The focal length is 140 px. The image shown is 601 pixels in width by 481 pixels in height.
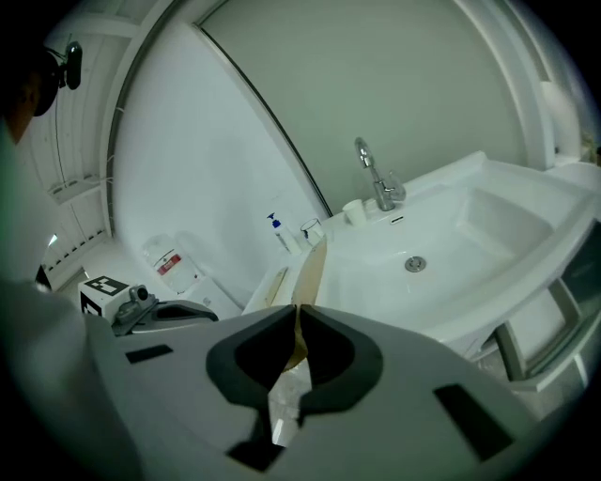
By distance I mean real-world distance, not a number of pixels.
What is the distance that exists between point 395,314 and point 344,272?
8.55 inches

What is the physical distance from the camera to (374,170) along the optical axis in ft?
1.320

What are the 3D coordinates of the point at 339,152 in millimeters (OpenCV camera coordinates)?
(180, -395, 589)

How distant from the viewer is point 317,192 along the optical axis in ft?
2.295

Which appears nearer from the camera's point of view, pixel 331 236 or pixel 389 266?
pixel 389 266

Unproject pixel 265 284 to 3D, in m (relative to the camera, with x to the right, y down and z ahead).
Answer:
(-0.128, 0.168, 0.492)

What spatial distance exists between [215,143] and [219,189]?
228mm

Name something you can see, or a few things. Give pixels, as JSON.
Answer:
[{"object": "sachet", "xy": [310, 272]}]

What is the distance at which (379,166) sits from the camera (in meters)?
0.572

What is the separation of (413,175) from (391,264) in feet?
1.542

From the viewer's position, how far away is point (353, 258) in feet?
1.637

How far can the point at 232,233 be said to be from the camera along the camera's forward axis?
0.766 m

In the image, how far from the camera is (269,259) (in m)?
0.787

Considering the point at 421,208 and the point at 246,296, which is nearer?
the point at 421,208

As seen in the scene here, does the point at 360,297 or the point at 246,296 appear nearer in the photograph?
the point at 360,297

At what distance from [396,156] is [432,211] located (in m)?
0.337

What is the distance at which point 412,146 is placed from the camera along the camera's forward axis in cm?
48.5

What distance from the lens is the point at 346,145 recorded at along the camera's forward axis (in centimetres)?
56.7
